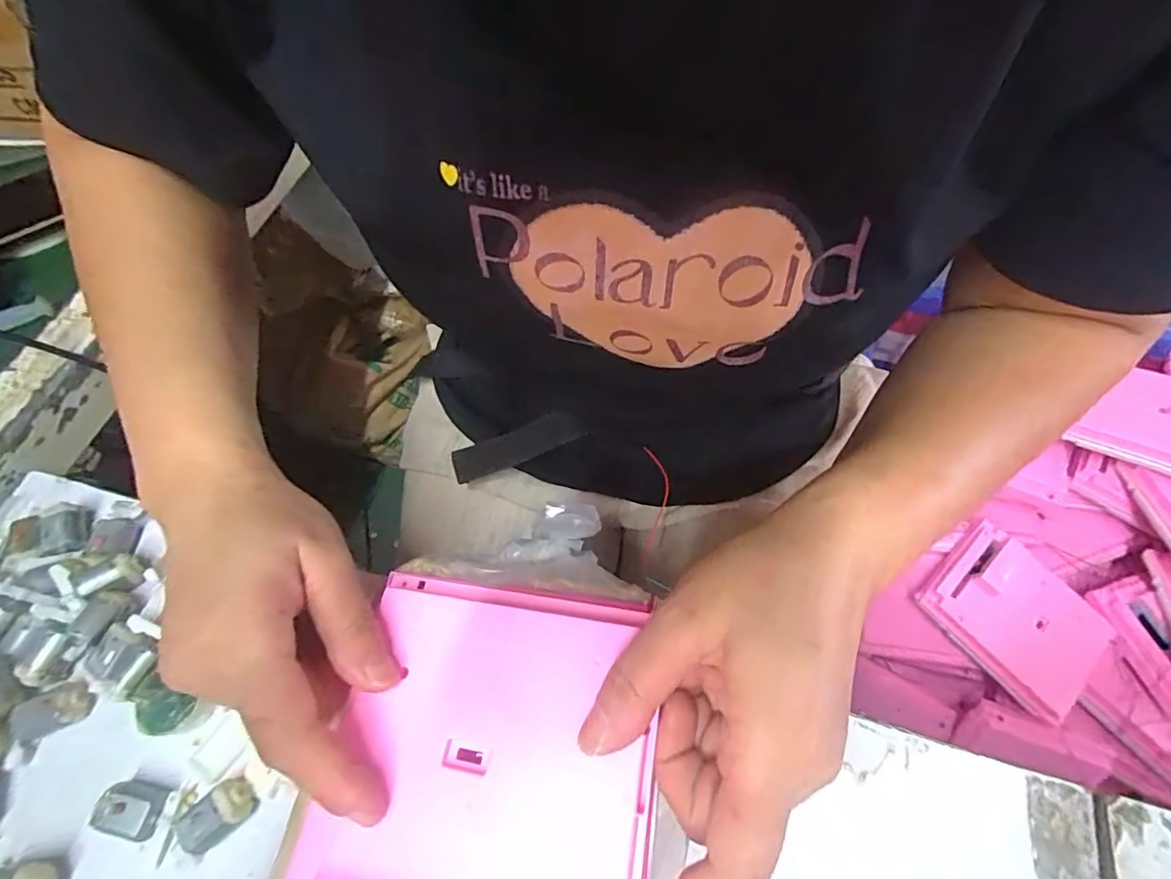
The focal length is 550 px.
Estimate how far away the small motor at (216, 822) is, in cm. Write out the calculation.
Opposite edges: (178, 846), (252, 785)
Actual size ≈ 4.3 cm
Size in the image = √((252 - 178)² + (846 - 785)²) = 96 px
Distance = focal length × actual size / size in the image = 550 × 4.3 / 96 = 24.6 cm
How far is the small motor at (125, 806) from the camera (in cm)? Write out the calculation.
Opposite edges: (99, 797), (159, 819)
Actual size ≈ 2.9 cm
Size in the image = √((159 - 99)² + (819 - 797)²) = 64 px
Distance = focal length × actual size / size in the image = 550 × 2.9 / 64 = 24.9 cm
